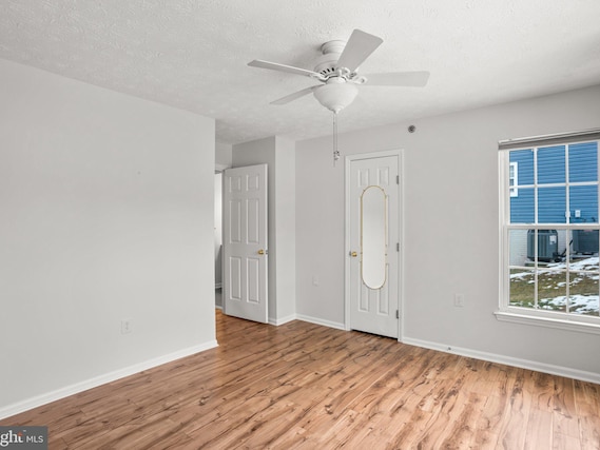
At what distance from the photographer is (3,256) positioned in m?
2.55

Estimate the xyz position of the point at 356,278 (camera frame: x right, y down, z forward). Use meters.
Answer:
(0.70, 0.65, 4.38)

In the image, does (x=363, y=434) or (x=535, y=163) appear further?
(x=535, y=163)

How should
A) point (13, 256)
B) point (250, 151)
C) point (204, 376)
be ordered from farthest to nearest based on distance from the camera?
point (250, 151), point (204, 376), point (13, 256)

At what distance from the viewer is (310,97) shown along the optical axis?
3.20 m

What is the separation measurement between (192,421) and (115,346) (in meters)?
1.12

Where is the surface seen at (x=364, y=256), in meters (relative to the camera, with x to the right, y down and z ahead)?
(0.78, 0.38, 4.32)

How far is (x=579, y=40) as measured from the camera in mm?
2159

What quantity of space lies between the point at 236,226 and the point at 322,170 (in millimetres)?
1401

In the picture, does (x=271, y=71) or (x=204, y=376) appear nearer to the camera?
(x=271, y=71)

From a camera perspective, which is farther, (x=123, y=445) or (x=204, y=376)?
(x=204, y=376)

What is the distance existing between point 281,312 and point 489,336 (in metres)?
2.48

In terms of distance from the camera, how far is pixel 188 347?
3.68 metres

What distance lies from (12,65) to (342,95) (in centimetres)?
231

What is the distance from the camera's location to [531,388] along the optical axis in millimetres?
2827

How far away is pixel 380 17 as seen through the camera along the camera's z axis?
1.94m

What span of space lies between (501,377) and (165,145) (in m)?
3.68

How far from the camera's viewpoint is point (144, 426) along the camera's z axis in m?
2.40

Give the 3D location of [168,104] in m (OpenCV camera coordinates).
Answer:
(-1.24, -1.14, 3.46)

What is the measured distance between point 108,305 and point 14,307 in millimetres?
629

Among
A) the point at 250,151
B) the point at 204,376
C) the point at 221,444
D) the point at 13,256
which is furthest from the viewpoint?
the point at 250,151

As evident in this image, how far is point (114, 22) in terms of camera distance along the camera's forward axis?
6.75 feet

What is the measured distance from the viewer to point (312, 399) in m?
2.72
